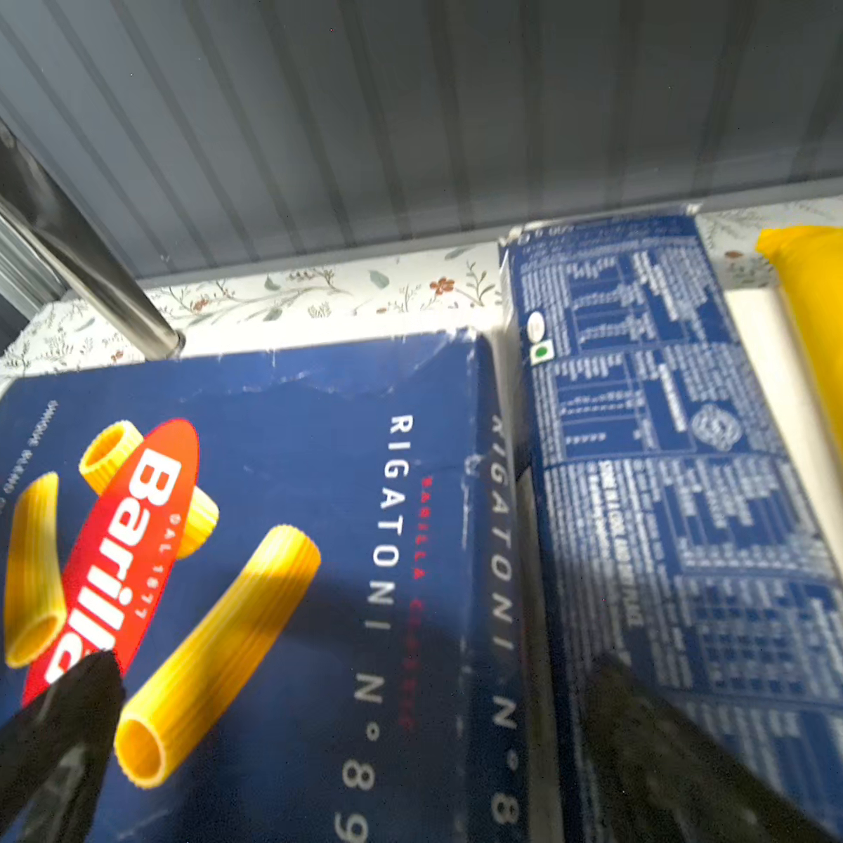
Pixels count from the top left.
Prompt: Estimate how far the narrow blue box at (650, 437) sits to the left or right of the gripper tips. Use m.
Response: My estimate is 0.088 m right.

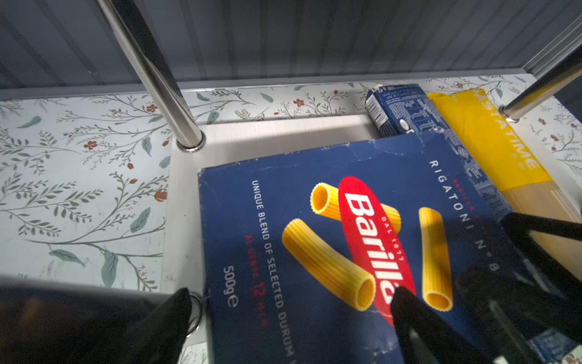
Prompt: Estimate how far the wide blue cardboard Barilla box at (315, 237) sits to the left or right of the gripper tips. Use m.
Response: My estimate is 0.014 m right.

